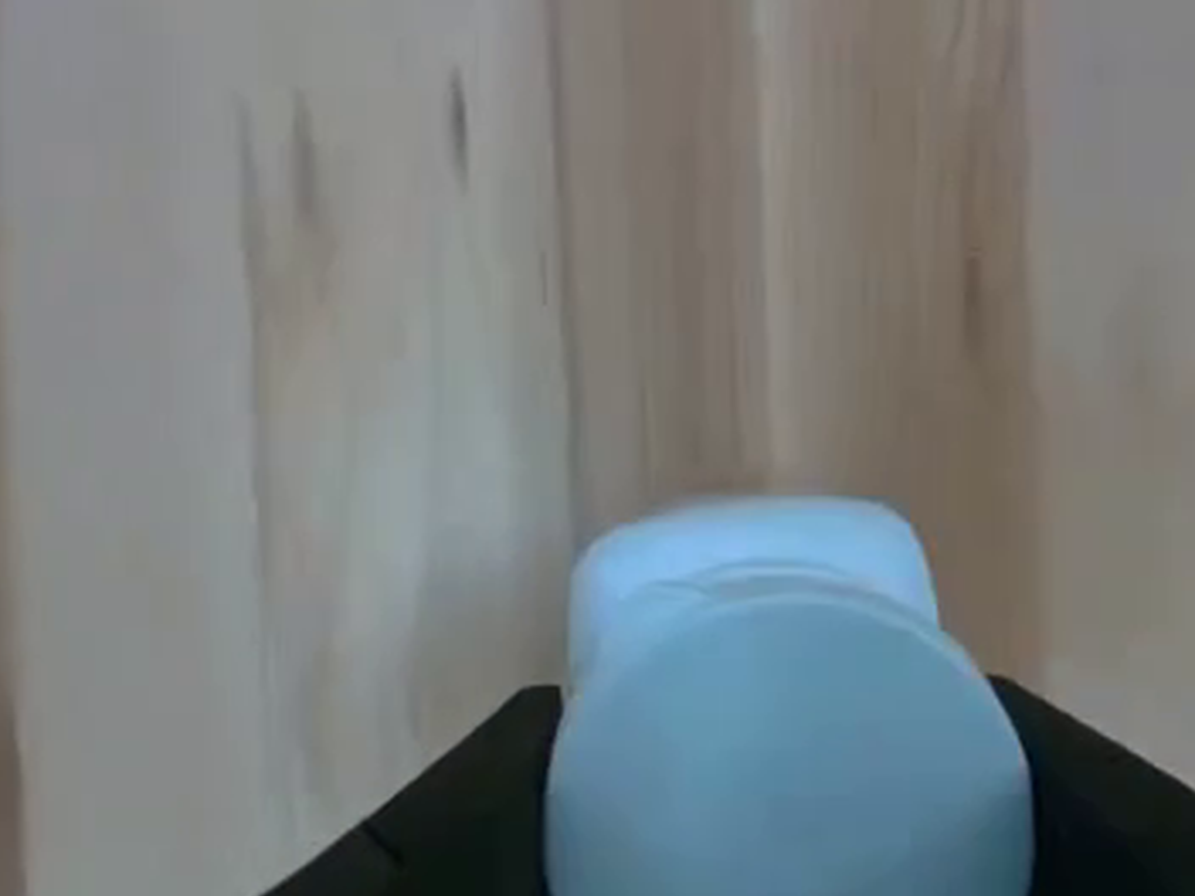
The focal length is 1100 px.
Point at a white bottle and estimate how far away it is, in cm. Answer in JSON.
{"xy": [785, 775], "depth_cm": 8.4}
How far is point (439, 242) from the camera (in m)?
0.18
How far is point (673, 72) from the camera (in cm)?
18.1
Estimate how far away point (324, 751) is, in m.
0.19
